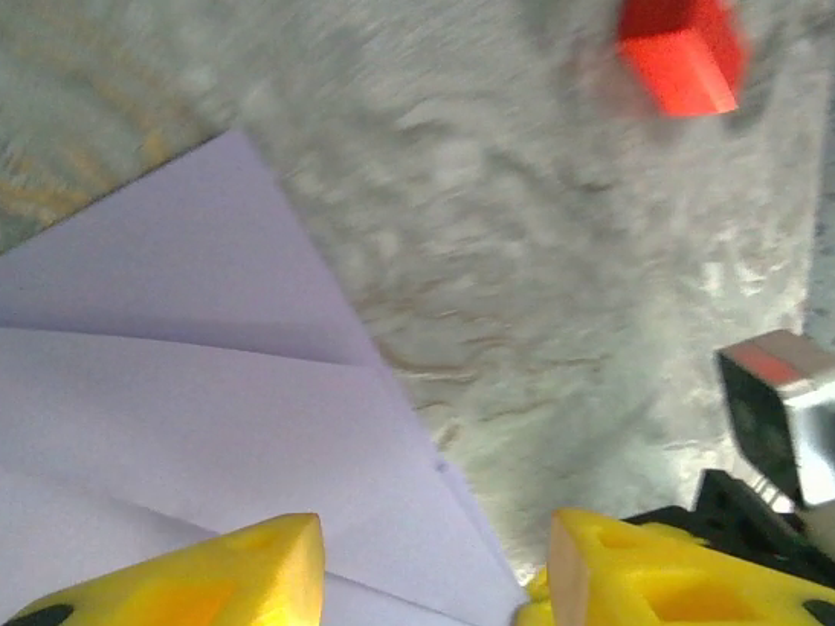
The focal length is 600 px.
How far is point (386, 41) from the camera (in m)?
0.158
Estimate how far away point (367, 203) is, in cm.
16.2
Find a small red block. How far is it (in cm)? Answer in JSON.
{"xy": [680, 41], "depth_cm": 22.3}
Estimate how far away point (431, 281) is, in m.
0.184
